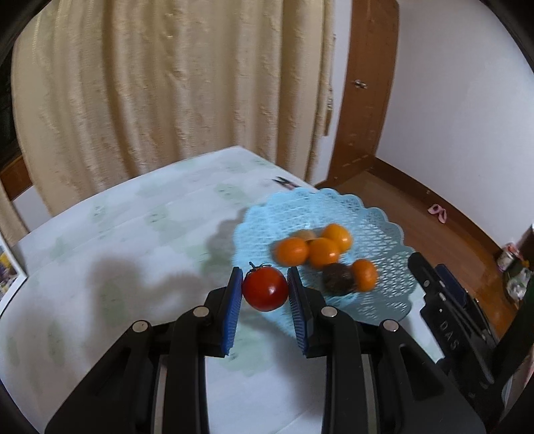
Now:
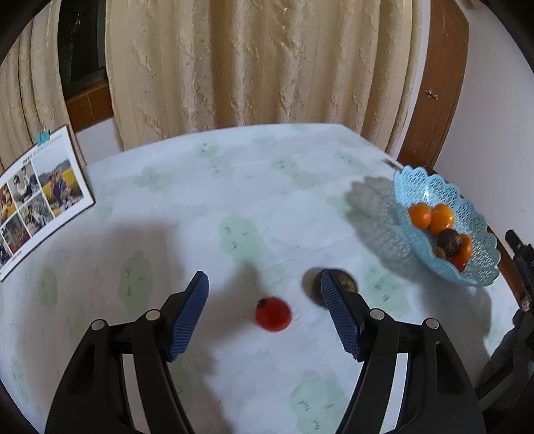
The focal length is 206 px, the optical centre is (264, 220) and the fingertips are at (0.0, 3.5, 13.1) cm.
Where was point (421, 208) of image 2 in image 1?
[290, 242]
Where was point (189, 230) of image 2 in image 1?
[79, 300]
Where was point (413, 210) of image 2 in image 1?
[278, 247]
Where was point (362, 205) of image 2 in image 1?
[224, 249]
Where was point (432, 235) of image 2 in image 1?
[313, 269]
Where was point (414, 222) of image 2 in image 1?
[282, 260]
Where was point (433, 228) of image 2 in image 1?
[314, 261]
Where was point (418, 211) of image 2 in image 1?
[286, 246]
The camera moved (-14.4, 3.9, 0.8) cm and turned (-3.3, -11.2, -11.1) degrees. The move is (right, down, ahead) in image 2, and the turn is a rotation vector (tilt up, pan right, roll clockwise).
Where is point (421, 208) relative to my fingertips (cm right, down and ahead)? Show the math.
In image 1: (290, 242)
Lens distortion: too large to triangulate
Depth by eye: about 22.1 cm
Right of the camera: about 21.4 cm
Down from the camera: about -1.7 cm
Offset = (right, down, depth) - fingertips = (21.4, -1.7, 22.1) - (0.0, 3.5, 13.1) = (21.4, -5.2, 9.0) cm
If I closed now, would that point be between the fingertips? no
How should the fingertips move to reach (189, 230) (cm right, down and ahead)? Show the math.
In image 1: (79, 300)
Lens distortion: too large to triangulate
Depth by eye: about 22.5 cm
Right of the camera: about -8.6 cm
Down from the camera: about 1.1 cm
Offset = (right, down, depth) - fingertips = (-8.6, 1.1, 22.5) - (0.0, 3.5, 13.1) = (-8.6, -2.4, 9.4) cm
If I closed now, would that point be between the fingertips? no
